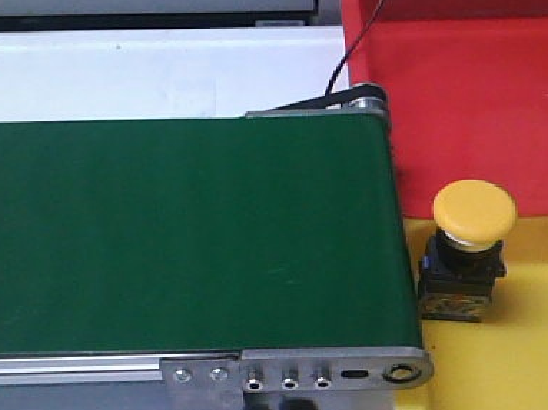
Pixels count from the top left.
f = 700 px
- object width the yellow mushroom-cap push button at column 474, row 212 (mm): 37
- the yellow mushroom-cap push button at column 474, row 212 depth estimate (mm): 326
- Distance (the yellow mushroom-cap push button at column 474, row 212, the red tray at column 547, row 82) (mm): 233
